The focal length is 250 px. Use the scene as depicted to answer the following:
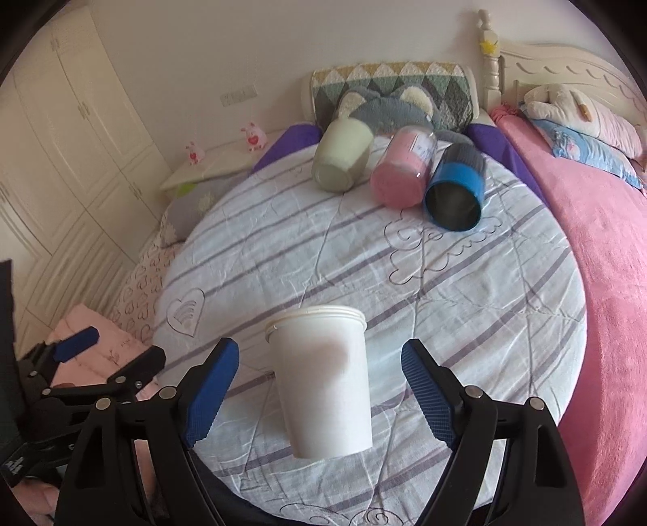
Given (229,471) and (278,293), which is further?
(278,293)

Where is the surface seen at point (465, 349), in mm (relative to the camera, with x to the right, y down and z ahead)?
(117, 57, 168)

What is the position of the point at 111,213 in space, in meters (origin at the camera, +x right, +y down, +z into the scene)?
(-1.469, -0.456, 1.274)

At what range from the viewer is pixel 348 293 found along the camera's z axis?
23.3cm

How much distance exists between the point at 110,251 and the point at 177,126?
1.006 m

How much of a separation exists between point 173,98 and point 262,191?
61.55 inches

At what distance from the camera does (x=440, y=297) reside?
0.203 meters

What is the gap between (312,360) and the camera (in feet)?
0.467

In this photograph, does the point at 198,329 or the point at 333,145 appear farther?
the point at 333,145

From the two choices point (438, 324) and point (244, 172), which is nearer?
point (438, 324)

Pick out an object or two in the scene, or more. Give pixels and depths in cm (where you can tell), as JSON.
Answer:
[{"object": "pale green cup", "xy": [342, 160], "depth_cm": 29.2}, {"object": "pink blanket", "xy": [599, 243]}, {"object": "striped round quilt", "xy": [445, 308], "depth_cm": 19.6}, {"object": "blue cup", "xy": [455, 192], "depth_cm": 21.4}, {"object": "grey plush pillow", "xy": [384, 107], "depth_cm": 71.1}, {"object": "pink jar", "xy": [404, 172], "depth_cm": 24.0}]

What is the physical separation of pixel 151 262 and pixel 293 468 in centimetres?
139.1

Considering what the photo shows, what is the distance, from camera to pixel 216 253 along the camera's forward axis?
0.319 m

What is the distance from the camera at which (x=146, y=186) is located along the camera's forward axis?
4.970 ft

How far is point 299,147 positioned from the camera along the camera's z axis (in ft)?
2.742

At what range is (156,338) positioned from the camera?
263mm

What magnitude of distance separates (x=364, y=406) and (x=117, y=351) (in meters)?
0.844

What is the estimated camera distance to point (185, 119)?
1277 millimetres
